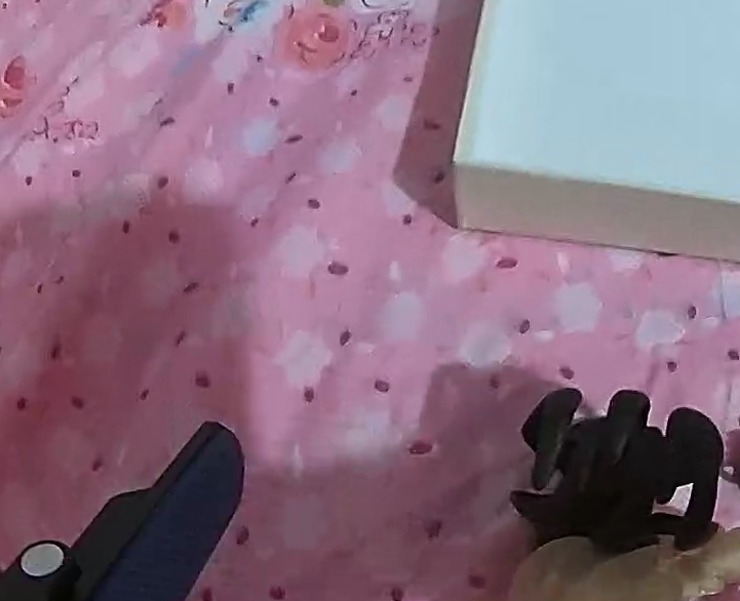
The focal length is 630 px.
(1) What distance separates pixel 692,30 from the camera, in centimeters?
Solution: Around 23.0 cm.
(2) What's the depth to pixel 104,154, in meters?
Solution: Looks like 0.225 m.
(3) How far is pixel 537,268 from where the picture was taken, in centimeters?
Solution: About 18.9 cm.
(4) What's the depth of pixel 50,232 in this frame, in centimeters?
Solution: It's roughly 21.1 cm from the lens.
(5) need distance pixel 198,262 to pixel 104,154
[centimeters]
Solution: Estimated: 6.8 cm.
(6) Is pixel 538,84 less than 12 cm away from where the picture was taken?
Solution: no
